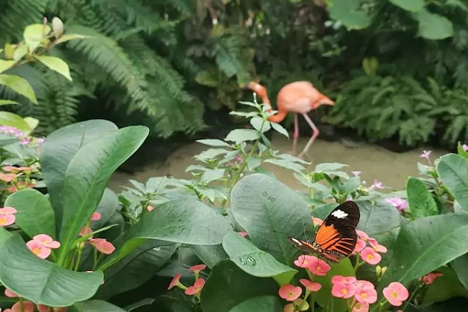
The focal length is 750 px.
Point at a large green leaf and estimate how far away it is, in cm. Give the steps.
Pixel: (92, 178)
Opposite edges: (57, 261), (131, 126)
Size in the image = √((131 − 57)² + (261 − 126)²) = 154 px
Real size ≈ 13.6 cm
Depth = focal length × real size ÷ size in the image = 750 × 13.6 ÷ 154 = 66.2 cm
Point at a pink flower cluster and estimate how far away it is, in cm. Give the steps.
Pixel: (97, 242)
Opposite edges: (90, 220), (107, 254)
Size in the image = √((107 − 90)² + (254 − 220)²) = 38 px
Real size ≈ 3.4 cm
Depth = focal length × real size ÷ size in the image = 750 × 3.4 ÷ 38 = 67.1 cm
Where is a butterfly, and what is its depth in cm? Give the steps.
Pixel: (334, 234)
Opposite edges: (309, 252), (360, 212)
Size in the image = √((360 − 309)² + (252 − 212)²) = 65 px
Real size ≈ 5.6 cm
Depth = focal length × real size ÷ size in the image = 750 × 5.6 ÷ 65 = 64.6 cm
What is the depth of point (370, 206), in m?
0.691
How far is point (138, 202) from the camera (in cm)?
72.6
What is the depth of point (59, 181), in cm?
68.1
